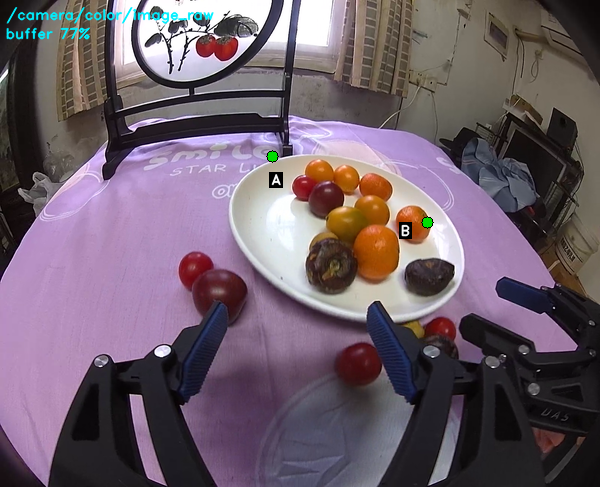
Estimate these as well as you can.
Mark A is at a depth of 364 mm.
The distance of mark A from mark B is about 262 mm.
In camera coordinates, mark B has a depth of 231 mm.
